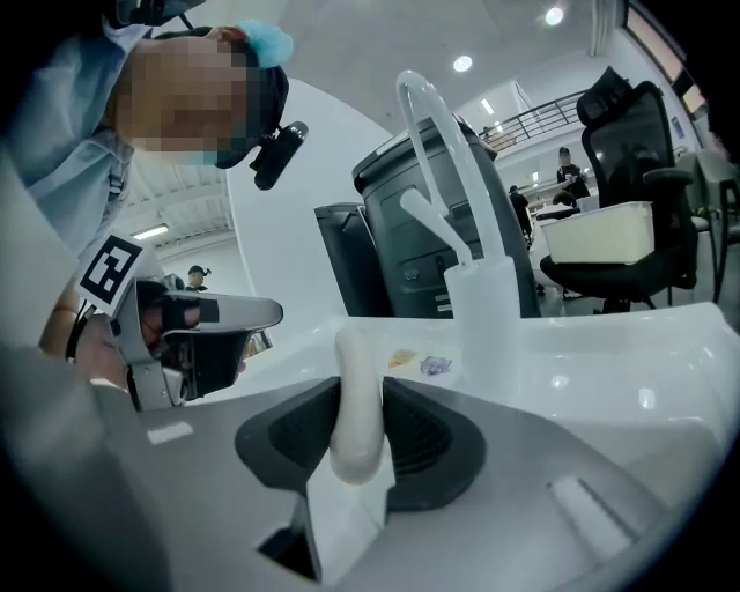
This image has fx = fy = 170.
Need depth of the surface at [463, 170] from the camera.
4.0 inches.

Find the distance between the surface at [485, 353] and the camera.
4.6 inches.

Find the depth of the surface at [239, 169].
14.7 inches.

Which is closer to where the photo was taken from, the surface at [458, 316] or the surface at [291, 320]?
The surface at [458, 316].

